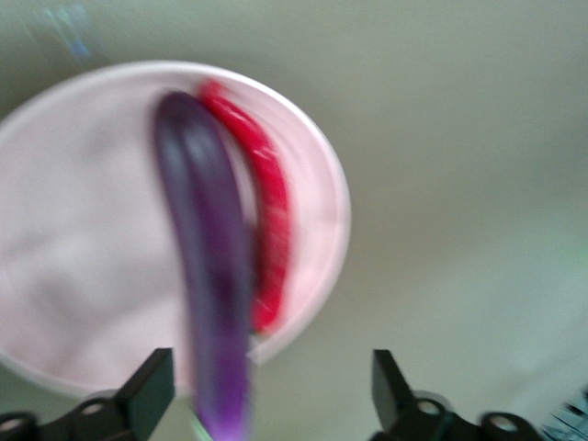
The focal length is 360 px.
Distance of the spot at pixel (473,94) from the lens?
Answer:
Approx. 27.4 cm
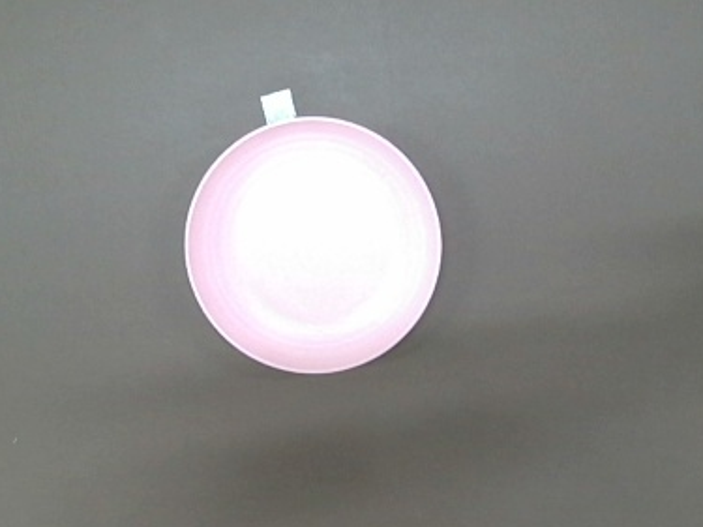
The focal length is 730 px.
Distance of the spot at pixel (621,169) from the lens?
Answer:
Approx. 58.6 cm
